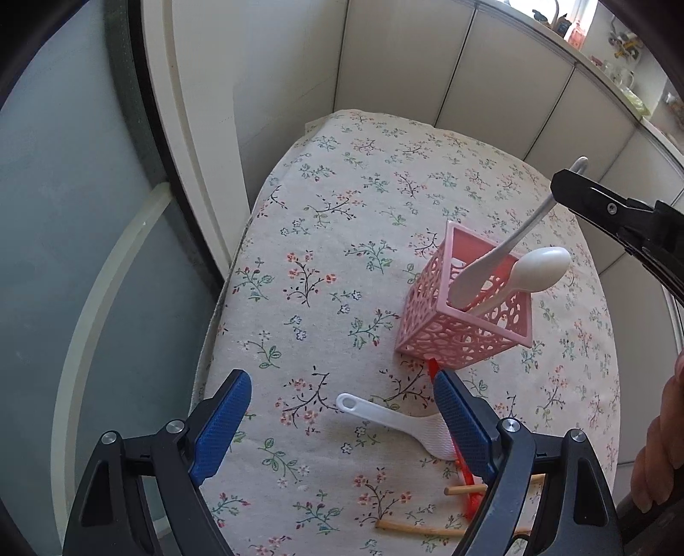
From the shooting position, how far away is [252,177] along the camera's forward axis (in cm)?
47.2

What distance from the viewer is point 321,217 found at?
29.4 cm

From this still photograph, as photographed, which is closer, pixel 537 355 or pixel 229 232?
pixel 229 232

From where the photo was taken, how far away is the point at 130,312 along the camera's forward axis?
12.8 centimetres

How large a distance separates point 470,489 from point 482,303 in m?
0.17

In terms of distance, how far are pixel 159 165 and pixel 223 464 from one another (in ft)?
0.73

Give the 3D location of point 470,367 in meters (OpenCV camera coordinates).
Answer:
(0.126, 0.066, 0.237)

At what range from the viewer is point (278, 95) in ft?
1.38

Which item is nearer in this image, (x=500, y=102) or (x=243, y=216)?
(x=243, y=216)

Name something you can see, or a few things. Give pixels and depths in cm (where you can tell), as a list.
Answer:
- cream spoon [535, 274]: 14.8 cm
- white rice paddle [398, 424]: 19.7 cm
- pink perforated basket [466, 329]: 15.9 cm
- red utensil [462, 462]

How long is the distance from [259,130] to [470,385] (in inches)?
21.41

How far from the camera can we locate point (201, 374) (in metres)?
0.20

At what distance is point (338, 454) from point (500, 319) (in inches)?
6.76

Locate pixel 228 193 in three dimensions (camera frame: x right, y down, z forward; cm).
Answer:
(-9.9, -9.2, 19.9)

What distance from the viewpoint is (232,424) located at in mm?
86

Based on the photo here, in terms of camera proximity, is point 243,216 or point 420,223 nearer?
point 243,216

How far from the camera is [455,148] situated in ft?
1.37

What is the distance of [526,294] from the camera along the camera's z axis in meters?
0.16
